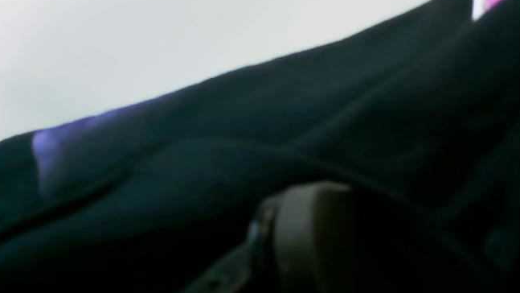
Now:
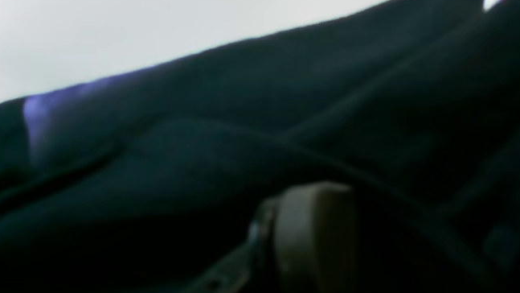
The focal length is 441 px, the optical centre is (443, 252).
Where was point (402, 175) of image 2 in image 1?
[395, 186]
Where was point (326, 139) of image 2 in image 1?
[319, 153]
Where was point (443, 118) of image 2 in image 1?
[434, 128]
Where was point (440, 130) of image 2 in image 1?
[432, 140]
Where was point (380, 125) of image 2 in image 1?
[372, 138]
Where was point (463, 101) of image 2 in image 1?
[453, 110]
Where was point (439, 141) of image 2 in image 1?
[431, 150]
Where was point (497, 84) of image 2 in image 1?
[487, 91]
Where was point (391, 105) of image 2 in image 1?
[382, 117]
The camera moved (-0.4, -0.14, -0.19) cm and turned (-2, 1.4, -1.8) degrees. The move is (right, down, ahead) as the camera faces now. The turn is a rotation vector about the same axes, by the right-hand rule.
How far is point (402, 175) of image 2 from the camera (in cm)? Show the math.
In image 1: (395, 186)
Lens distortion: small
Corrected for the turn = (395, 186) rotated by (2, -1.4, 1.8) degrees = (386, 168)
Shift in x = 386 - 402 = -16 px
Pixels from centre = 386 - 443 = -57 px
Depth = (focal length * move right - pixels from centre * move ahead) / shift = (441 * (-0.4) - (-57) * (-0.19)) / (-16) = (-176.4 - 10.83) / (-16) = -187.23 / (-16) = 11.7 cm
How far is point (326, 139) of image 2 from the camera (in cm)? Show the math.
In image 1: (319, 153)
Lens distortion: small
Corrected for the turn = (319, 153) rotated by (2, -1.4, 1.8) degrees = (310, 132)
Shift in x = 310 - 326 = -16 px
Pixels from centre = 310 - 443 = -133 px
Depth = (focal length * move right - pixels from centre * move ahead) / shift = (441 * (-0.4) - (-133) * (-0.19)) / (-16) = (-176.4 - 25.27) / (-16) = -201.67 / (-16) = 12.6 cm
